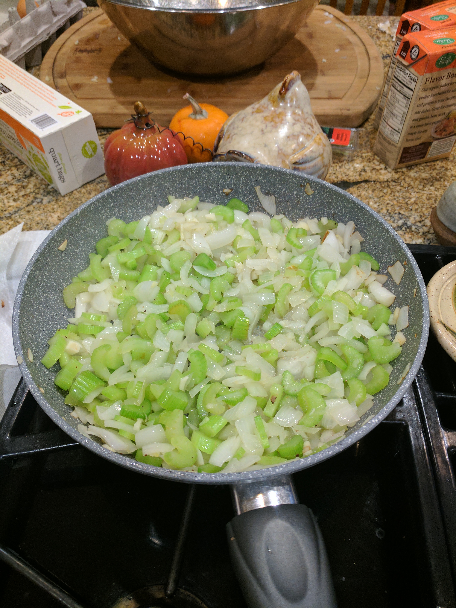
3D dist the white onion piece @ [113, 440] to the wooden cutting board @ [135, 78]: 18.8 inches
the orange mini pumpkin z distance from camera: 21.1 inches
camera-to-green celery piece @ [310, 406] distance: 13.2 inches
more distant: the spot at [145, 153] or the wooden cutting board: the wooden cutting board
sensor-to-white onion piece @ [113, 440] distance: 12.9 inches
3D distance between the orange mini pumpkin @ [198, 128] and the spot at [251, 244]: 6.8 inches
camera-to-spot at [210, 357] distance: 14.2 inches
